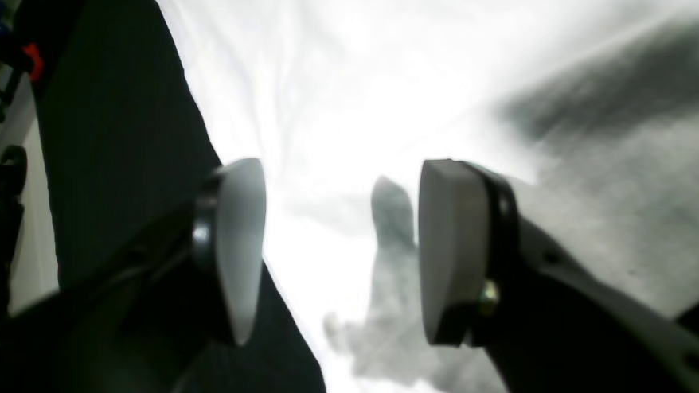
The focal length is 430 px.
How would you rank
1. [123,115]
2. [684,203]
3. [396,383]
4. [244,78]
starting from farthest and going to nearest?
[123,115]
[244,78]
[396,383]
[684,203]

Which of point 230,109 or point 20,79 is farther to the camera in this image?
point 20,79

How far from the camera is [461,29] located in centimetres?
18.4

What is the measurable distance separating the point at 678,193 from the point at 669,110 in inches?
1.03

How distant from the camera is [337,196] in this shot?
21.3 centimetres

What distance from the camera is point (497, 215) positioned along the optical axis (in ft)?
0.267

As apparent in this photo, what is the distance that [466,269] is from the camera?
8.2 centimetres

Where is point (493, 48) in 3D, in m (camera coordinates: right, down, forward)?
(0.057, -0.058, 0.174)

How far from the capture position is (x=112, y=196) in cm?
39.2

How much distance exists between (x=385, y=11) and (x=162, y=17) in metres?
0.233

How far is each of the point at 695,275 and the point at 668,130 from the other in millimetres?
45

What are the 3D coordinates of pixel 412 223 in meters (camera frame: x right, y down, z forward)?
(0.027, 0.012, 0.184)

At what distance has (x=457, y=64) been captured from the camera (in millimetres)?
183

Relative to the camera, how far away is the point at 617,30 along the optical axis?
0.147 m

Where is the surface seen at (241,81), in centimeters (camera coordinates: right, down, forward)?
(-6.8, -7.2, 27.7)

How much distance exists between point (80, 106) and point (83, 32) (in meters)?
0.082

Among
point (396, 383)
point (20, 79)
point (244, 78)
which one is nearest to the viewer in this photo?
point (396, 383)

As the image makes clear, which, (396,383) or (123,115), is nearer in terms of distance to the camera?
(396,383)

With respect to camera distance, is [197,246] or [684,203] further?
[684,203]

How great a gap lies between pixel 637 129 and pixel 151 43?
35.9cm

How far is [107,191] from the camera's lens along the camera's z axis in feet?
1.305

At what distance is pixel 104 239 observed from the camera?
1.287 feet

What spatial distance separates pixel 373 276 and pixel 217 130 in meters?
0.159
